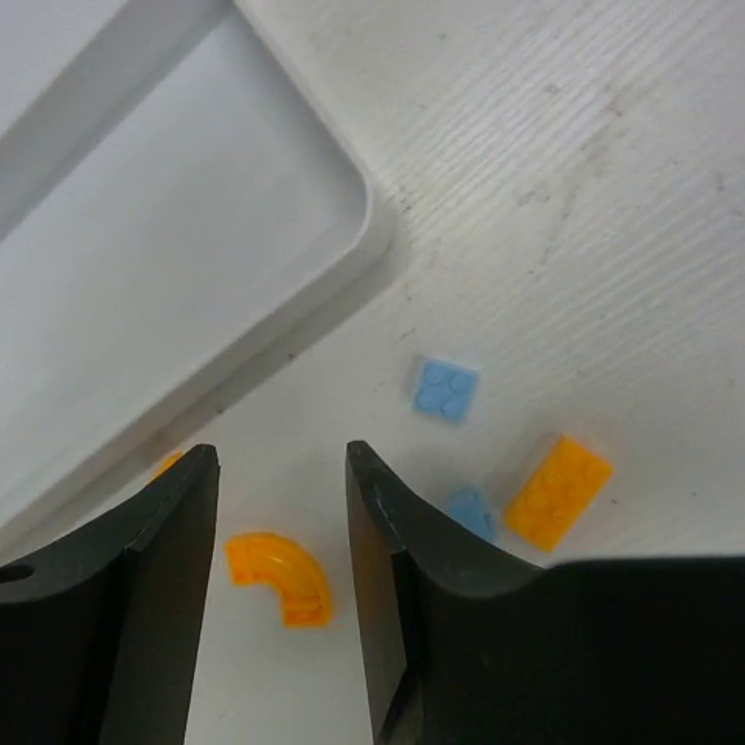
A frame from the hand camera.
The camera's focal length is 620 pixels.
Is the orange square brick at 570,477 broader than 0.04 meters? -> nope
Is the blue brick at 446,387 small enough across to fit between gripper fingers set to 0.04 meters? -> yep
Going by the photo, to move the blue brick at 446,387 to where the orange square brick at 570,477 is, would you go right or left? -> right
